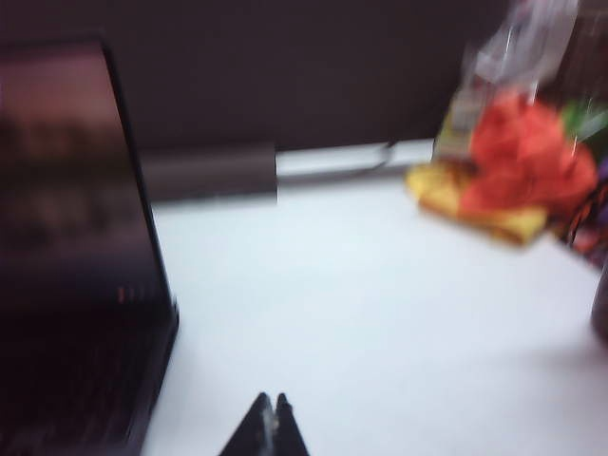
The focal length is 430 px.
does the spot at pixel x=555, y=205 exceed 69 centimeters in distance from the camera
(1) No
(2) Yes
(1)

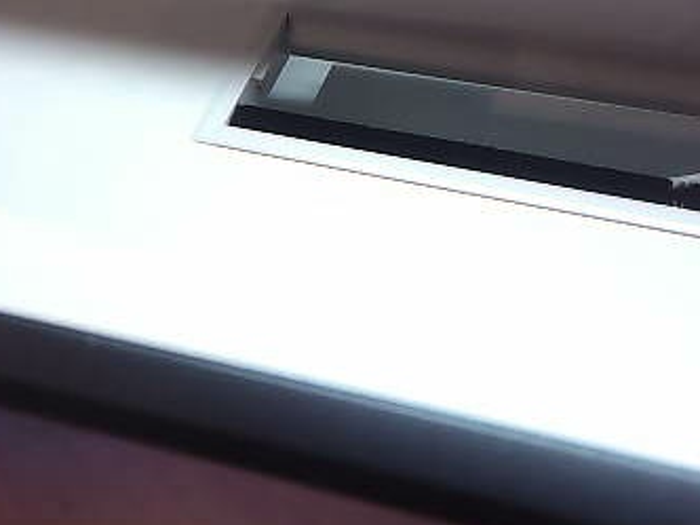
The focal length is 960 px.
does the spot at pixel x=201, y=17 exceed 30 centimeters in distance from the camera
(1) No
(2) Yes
(2)

